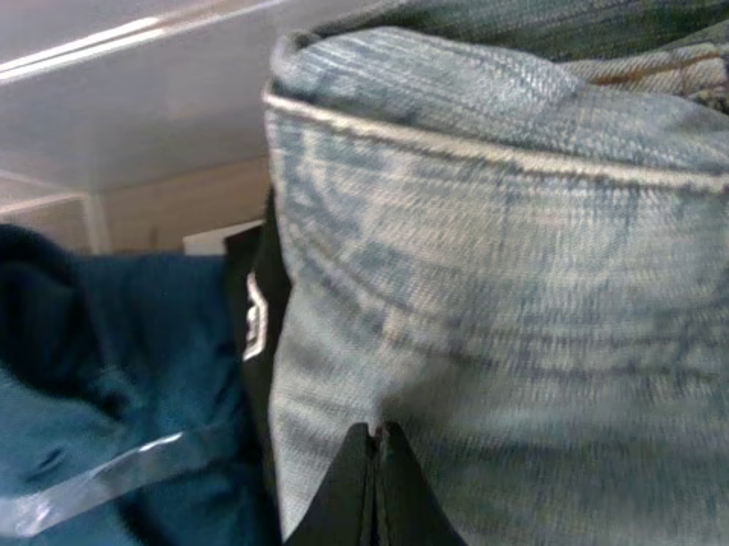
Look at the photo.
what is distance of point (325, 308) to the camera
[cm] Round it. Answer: 11
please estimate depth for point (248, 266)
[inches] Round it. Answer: 6
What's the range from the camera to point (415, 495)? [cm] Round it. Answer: 6
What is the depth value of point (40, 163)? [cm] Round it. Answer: 18
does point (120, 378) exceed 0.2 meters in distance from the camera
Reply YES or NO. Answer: NO
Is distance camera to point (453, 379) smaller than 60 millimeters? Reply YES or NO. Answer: NO
